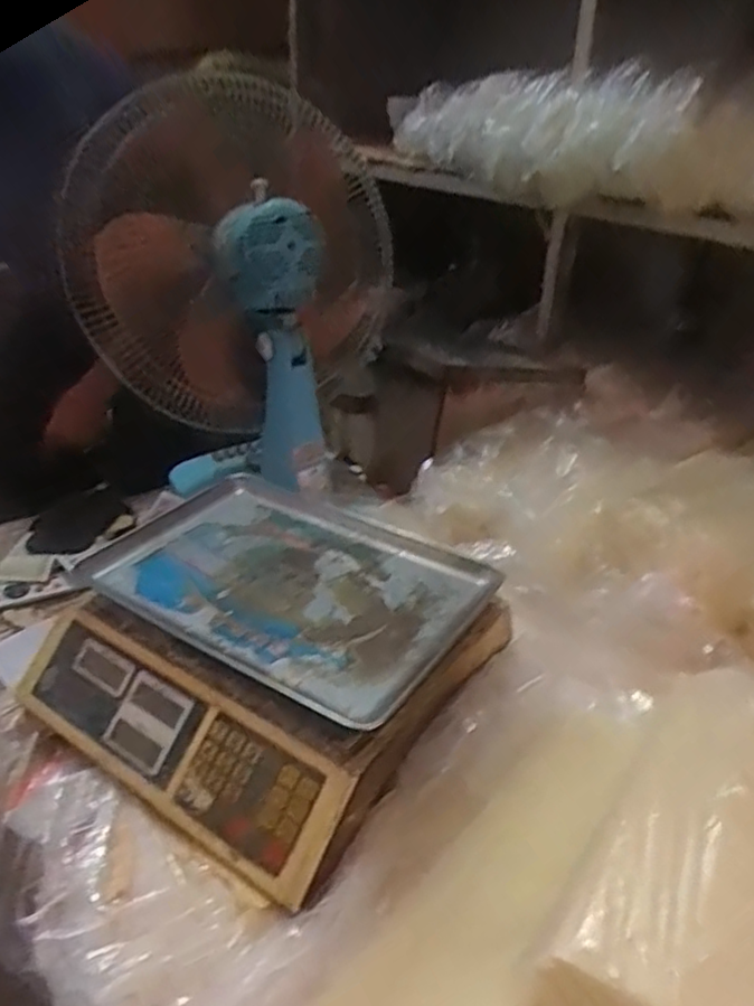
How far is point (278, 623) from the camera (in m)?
0.61
